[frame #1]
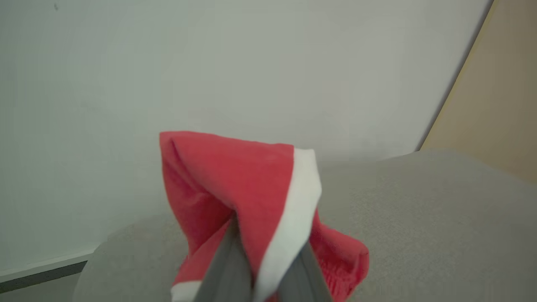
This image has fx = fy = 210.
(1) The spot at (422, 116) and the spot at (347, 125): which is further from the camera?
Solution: The spot at (422, 116).
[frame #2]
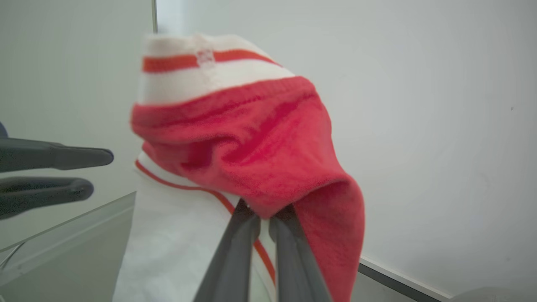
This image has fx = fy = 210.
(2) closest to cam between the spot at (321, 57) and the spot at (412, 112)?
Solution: The spot at (412, 112).
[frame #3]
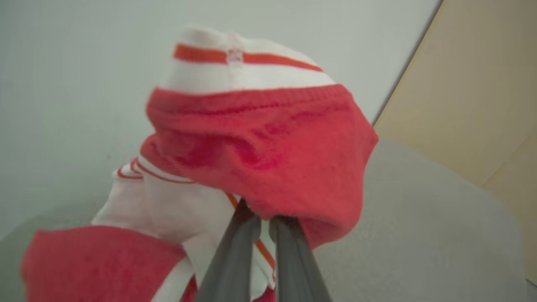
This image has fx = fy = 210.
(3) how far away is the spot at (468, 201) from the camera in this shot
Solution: 453 millimetres.
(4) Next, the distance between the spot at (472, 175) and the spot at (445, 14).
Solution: 644 millimetres.
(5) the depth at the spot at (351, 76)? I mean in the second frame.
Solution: 542 millimetres.
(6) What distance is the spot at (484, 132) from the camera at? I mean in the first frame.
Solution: 803 millimetres.
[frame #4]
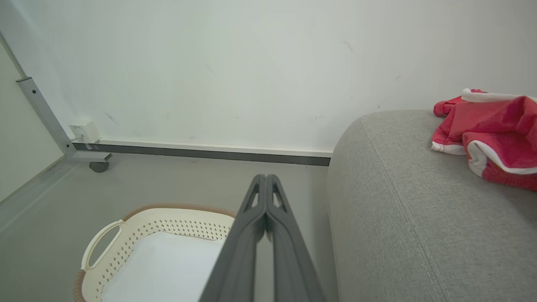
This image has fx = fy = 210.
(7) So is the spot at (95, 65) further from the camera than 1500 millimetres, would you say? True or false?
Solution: False.
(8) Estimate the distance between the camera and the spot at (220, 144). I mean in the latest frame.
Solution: 834 millimetres.
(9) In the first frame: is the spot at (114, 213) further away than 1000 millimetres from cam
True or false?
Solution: False.
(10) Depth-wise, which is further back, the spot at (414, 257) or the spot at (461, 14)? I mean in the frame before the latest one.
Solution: The spot at (461, 14).
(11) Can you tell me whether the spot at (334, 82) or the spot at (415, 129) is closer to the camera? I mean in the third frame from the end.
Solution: The spot at (415, 129).
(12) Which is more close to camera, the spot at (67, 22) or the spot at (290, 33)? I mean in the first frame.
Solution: The spot at (67, 22).
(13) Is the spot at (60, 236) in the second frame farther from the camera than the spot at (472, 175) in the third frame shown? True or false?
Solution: False.
